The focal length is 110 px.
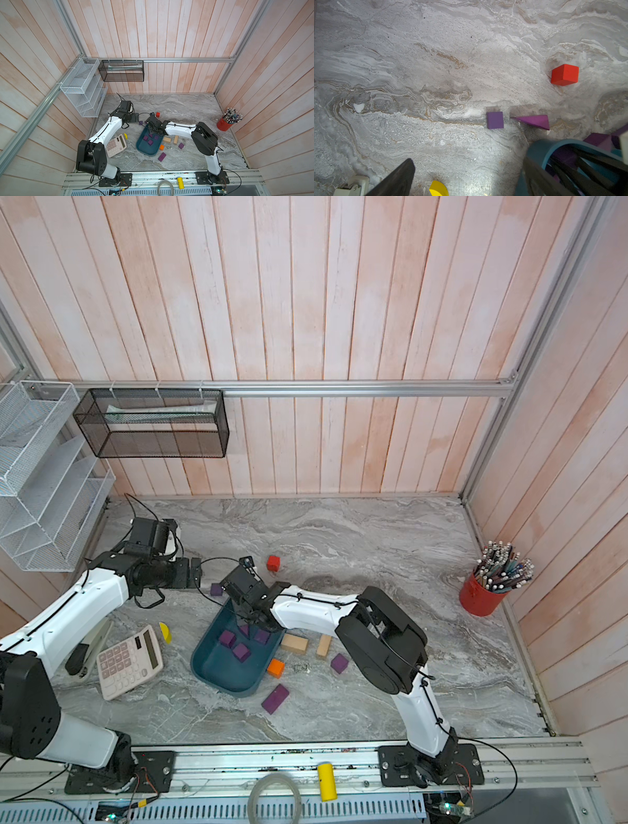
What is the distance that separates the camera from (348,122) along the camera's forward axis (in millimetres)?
212

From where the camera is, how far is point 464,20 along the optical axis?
24.2cm

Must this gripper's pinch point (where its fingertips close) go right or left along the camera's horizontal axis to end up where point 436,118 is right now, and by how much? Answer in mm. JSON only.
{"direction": "left", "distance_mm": 63}

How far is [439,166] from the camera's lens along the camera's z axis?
208mm

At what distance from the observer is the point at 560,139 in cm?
22.0

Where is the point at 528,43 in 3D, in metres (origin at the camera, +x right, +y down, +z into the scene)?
(0.132, -0.115, 0.240)

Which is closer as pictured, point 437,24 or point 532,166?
point 532,166

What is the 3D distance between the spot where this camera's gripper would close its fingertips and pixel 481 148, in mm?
127

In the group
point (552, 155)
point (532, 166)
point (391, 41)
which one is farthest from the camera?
point (391, 41)

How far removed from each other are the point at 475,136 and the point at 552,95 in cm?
17.9

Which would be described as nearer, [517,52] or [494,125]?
[494,125]

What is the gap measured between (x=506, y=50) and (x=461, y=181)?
10.33 inches

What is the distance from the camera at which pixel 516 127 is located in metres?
0.220

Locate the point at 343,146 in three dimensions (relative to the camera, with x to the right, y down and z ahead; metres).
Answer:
(-0.235, 0.082, 0.207)

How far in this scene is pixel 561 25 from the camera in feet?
0.810

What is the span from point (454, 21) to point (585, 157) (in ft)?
1.088

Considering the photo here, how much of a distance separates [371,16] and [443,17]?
6.07 inches

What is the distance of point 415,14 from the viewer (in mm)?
240

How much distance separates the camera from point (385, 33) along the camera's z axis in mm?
233

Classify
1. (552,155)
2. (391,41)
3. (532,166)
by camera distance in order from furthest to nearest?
(391,41), (552,155), (532,166)

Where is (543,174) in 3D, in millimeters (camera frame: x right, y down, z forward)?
(49, 45, 72)

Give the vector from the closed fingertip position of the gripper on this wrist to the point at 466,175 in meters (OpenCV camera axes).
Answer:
(-0.004, 0.083, 0.112)

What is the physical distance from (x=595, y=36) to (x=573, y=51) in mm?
64

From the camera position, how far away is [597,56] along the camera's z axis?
24.2 centimetres

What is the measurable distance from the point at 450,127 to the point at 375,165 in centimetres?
15.3

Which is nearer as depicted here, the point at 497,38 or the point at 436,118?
the point at 436,118

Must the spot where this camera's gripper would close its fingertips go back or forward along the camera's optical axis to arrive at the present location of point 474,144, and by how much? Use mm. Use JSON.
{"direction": "forward", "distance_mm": 119}
